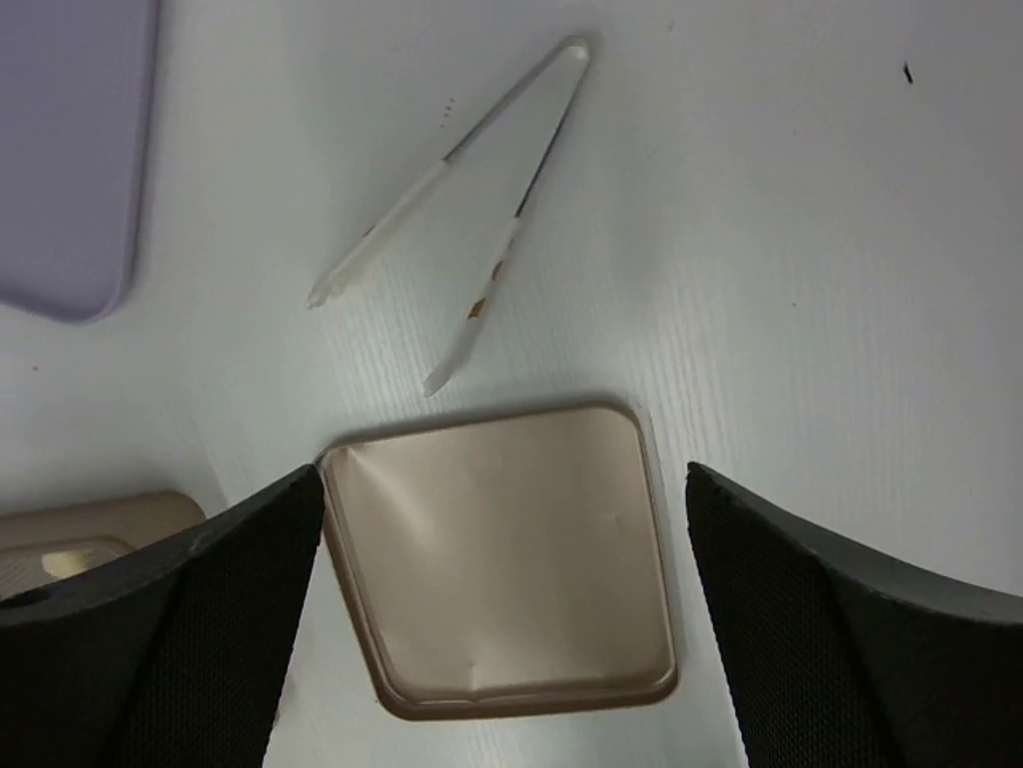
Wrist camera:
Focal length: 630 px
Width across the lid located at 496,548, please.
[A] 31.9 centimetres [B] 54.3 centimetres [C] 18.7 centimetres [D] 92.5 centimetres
[C] 18.7 centimetres
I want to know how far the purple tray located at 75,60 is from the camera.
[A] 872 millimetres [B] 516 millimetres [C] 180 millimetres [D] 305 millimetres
[D] 305 millimetres
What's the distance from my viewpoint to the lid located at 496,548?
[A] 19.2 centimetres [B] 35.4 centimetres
[B] 35.4 centimetres
